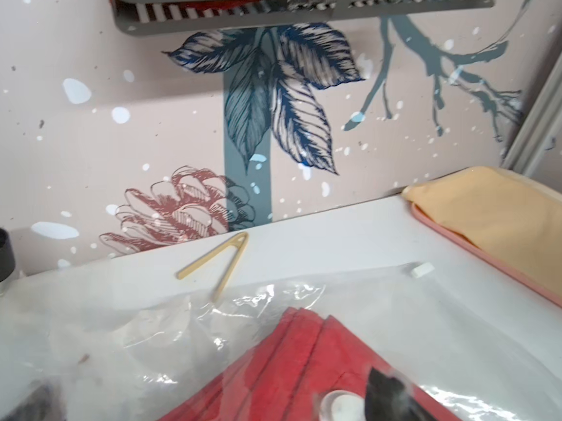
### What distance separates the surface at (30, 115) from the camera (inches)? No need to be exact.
That's 14 in.

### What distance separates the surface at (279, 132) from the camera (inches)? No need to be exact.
That's 22 in.

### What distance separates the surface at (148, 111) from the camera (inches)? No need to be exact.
That's 17 in.

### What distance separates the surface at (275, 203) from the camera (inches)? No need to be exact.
That's 25 in.

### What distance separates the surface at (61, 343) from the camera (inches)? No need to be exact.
That's 14 in.

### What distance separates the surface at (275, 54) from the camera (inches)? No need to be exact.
That's 19 in.

